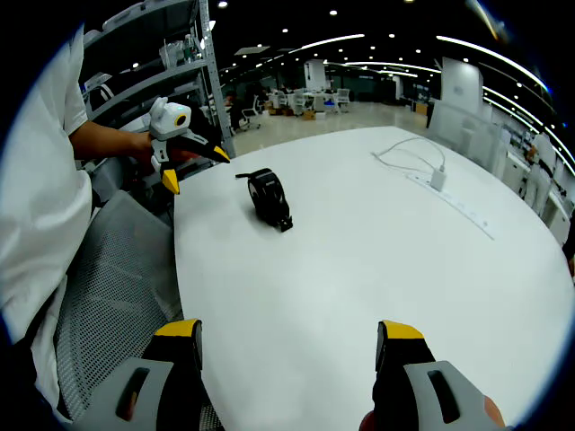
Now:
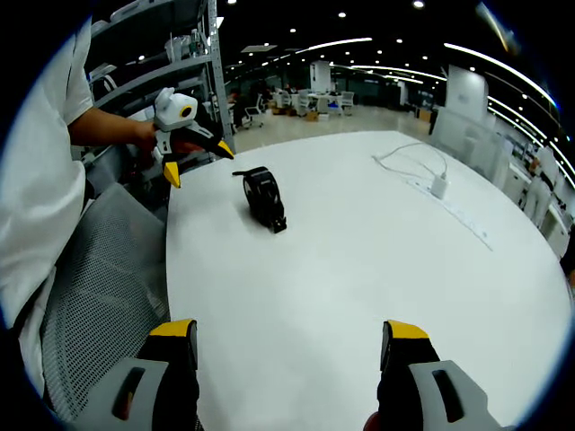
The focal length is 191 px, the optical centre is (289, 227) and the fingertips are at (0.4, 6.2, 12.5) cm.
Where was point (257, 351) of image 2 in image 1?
[263, 348]
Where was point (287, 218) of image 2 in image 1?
[293, 218]
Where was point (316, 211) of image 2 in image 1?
[320, 209]
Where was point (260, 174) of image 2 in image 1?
[264, 176]
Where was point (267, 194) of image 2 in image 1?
[272, 195]
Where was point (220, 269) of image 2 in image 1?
[229, 270]
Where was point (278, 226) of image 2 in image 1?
[285, 225]
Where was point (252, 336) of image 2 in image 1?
[259, 333]
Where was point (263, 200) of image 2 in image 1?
[268, 201]
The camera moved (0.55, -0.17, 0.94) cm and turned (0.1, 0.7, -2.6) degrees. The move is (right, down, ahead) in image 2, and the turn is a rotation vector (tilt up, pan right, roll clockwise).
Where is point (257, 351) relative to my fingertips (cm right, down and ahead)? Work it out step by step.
Match in image 1: (263, 348)
Lens distortion: too large to triangulate
Estimated depth ≈ 17.5 cm
Right of the camera ≈ -3.5 cm
Down from the camera ≈ 13.5 cm
Offset = (right, down, depth) - fingertips = (-3.5, 13.5, 17.5) - (0.4, 6.2, 12.5) = (-3.9, 7.3, 5.0) cm
Between the fingers? no
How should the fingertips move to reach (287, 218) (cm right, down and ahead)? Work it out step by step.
Match in image 1: (293, 218)
Lens distortion: small
Without the rotation = (293, 218) rotated by (-0.1, -0.7, 2.6) degrees = (291, 218)
Disparity in x = 291 - 287 = 4 px, too small to triangulate
Estimated depth ≈ 33.5 cm
Right of the camera = (x - centre x) * depth / focal length = (287 - 289) * 33.5 / 191 = -0.4 cm
Down from the camera = (y - centre y) * depth / focal length = (218 - 227) * 33.5 / 191 = -1.6 cm
Offset = (right, down, depth) - fingertips = (-0.4, -1.6, 33.5) - (0.4, 6.2, 12.5) = (-0.8, -7.8, 21.0) cm
Between the fingers? no
